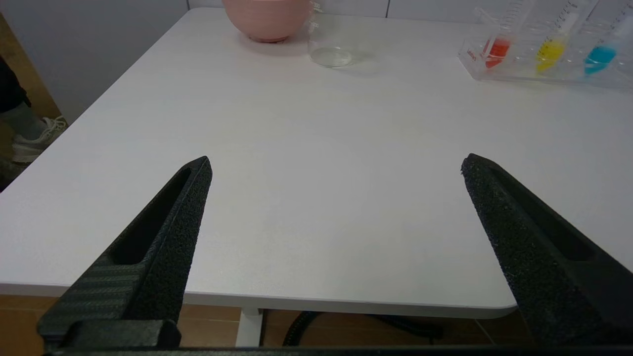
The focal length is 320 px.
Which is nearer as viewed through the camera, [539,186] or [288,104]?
[539,186]

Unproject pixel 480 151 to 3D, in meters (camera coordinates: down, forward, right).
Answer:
(-0.026, 0.341, 0.180)

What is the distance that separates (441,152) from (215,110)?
25.8 cm

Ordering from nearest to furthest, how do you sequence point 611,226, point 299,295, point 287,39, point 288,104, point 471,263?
point 299,295, point 471,263, point 611,226, point 288,104, point 287,39

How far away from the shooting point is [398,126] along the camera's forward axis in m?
0.366

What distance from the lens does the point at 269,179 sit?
0.981ft

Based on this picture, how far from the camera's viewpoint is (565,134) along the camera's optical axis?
1.208 ft

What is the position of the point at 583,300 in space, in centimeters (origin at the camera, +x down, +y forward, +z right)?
(2.6, 6.5, 5.6)

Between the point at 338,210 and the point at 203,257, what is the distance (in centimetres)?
11.5

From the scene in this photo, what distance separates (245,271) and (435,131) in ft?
0.848

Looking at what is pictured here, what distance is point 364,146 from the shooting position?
339 millimetres

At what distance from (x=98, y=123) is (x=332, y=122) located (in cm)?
26.0

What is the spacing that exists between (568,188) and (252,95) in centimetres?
35.6

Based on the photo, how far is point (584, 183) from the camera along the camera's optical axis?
313mm

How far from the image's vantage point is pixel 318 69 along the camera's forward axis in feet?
1.487

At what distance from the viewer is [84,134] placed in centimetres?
33.6

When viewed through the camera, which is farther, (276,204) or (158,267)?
(276,204)

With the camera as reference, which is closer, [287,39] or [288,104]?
[288,104]

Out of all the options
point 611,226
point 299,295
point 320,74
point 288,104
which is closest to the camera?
point 299,295

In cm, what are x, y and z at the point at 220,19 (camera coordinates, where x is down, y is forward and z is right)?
(-28.0, 56.8, -16.6)

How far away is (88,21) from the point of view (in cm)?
68.1

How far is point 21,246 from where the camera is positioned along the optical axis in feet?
0.780

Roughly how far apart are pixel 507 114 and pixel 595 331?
0.392m
